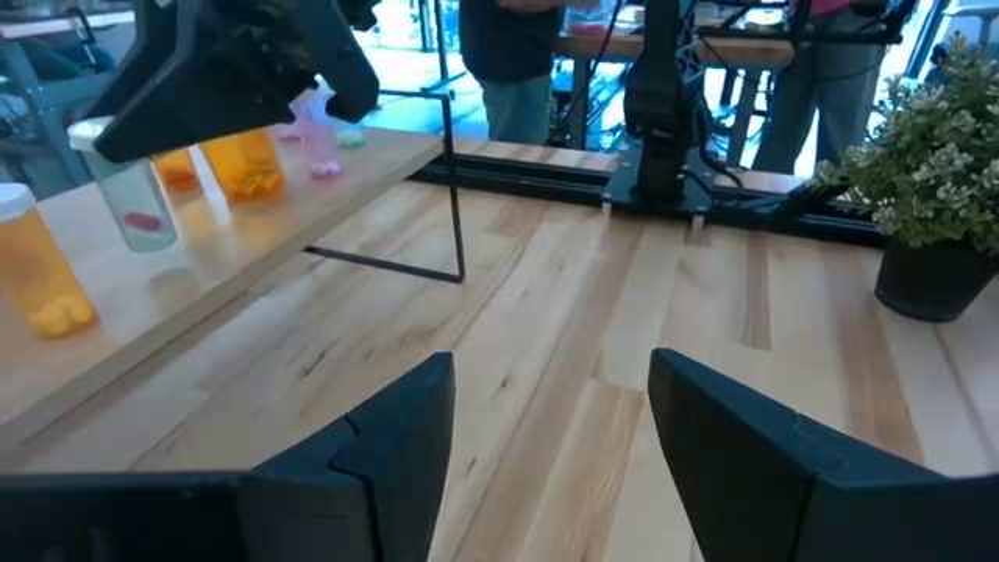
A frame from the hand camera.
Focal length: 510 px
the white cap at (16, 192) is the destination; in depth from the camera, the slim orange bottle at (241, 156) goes closer
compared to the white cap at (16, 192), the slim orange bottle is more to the right in this shot.
